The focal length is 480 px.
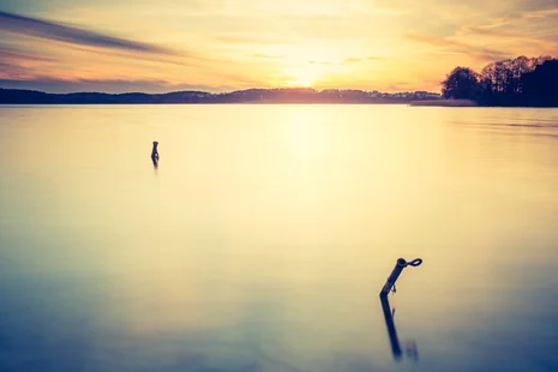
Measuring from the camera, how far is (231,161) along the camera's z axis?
46.1 meters

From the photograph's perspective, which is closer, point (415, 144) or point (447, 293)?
point (447, 293)

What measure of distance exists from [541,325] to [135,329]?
8.94 metres

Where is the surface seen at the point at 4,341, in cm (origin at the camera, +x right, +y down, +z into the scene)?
(-565, 320, 955)

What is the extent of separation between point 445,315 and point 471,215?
11995 mm

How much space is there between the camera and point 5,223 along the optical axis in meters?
19.8

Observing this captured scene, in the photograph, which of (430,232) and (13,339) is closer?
(13,339)

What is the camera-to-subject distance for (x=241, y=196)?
28.1m

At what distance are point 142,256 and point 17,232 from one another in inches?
244

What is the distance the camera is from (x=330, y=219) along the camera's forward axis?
2180 centimetres

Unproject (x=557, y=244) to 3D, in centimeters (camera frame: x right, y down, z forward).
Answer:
(995, 209, 1735)

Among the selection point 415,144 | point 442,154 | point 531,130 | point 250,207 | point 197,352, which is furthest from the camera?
point 531,130

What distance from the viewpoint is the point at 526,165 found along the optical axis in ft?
132

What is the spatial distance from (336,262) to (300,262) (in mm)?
1159

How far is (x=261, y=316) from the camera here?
11.3 m

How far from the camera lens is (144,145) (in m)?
57.5

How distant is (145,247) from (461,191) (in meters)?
19.5

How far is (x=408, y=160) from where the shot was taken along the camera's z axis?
1804 inches

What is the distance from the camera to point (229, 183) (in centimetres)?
3302

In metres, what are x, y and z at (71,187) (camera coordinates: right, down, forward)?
(-13.00, 0.12, 29.47)

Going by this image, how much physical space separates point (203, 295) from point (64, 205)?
14.7 meters

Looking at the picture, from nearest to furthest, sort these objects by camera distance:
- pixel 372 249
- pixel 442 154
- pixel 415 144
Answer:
1. pixel 372 249
2. pixel 442 154
3. pixel 415 144
